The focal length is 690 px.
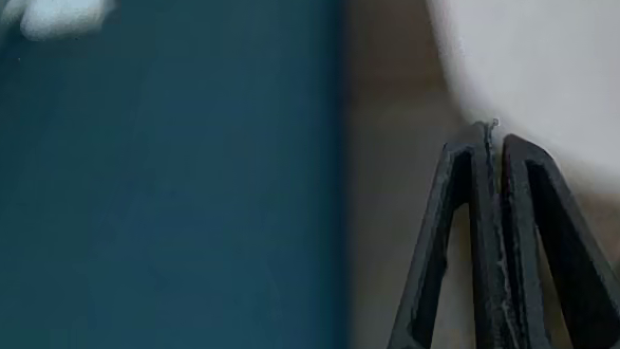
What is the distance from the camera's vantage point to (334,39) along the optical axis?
1092mm

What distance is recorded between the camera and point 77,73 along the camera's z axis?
102.3cm

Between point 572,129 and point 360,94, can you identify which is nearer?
point 572,129

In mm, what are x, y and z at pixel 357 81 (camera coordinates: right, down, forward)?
(124, -234, 1744)

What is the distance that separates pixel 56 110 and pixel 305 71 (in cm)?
32.9

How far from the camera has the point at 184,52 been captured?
104.6 centimetres

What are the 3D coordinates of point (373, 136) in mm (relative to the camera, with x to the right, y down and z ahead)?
(152, -89, 1618)

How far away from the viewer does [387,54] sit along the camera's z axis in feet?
5.604

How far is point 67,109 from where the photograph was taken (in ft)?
3.138

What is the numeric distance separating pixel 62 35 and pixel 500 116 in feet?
2.818

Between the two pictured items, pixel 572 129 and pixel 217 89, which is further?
pixel 217 89

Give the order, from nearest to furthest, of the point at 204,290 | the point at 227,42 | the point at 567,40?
the point at 567,40
the point at 204,290
the point at 227,42

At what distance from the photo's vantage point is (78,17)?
1143mm

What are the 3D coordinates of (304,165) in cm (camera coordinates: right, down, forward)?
(-0.4, -1.1, 83.5)

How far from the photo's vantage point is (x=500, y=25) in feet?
1.678

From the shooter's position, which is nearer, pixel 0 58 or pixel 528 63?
pixel 528 63

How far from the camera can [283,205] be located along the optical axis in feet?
2.575

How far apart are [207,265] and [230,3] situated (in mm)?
569

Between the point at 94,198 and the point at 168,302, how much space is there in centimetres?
19.0

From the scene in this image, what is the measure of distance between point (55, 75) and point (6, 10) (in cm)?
20.6

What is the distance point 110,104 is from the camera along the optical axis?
95.8 centimetres

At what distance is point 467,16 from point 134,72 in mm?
610

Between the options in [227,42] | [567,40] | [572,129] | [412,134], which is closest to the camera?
[572,129]
